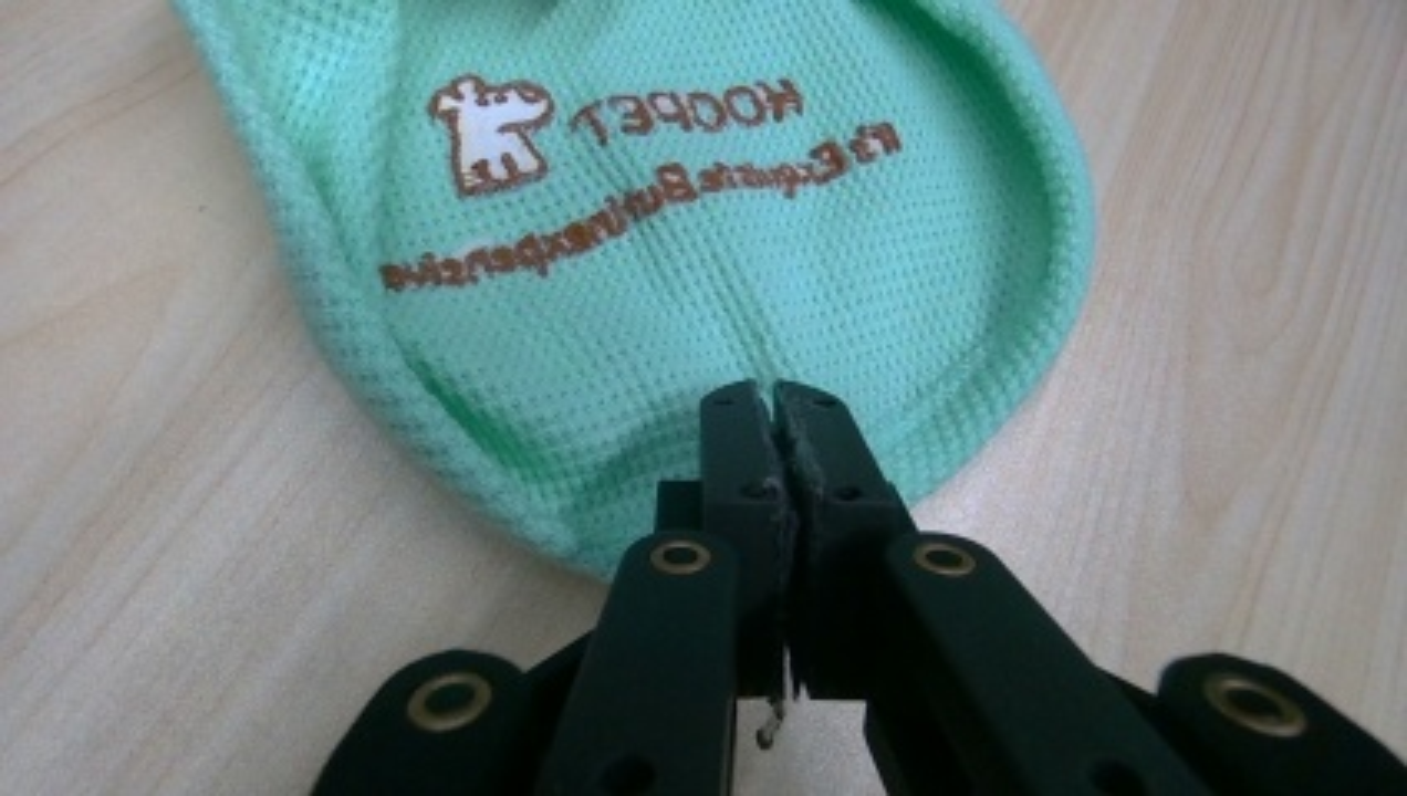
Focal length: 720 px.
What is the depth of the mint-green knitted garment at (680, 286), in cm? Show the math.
Actual size ≈ 12.9 cm
Opposite edges: (296, 286), (1083, 286)
Size in pixels = 1083 - 296 = 787 px
Distance from the camera = focal length × actual size / size in pixels = 720 × 12.9 / 787 = 11.8 cm
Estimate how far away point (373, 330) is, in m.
0.091
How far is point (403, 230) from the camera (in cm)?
10.1
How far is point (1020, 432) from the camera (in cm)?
12.7
